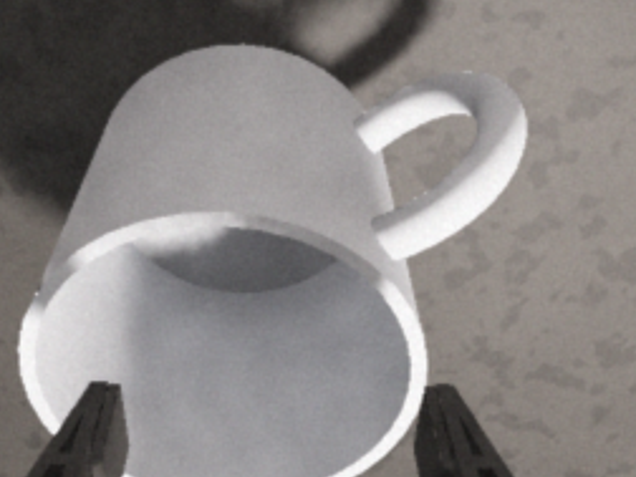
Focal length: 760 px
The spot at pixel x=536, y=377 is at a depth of 28 cm.
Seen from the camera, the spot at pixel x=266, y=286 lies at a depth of 25 cm.
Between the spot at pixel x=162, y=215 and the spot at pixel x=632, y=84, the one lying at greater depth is the spot at pixel x=632, y=84.
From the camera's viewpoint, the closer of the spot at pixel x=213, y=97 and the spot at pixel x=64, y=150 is the spot at pixel x=213, y=97.
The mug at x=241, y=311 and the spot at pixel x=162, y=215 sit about 11 cm from each other.
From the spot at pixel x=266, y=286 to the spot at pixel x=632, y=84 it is 12 cm.
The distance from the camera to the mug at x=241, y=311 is 24 cm.
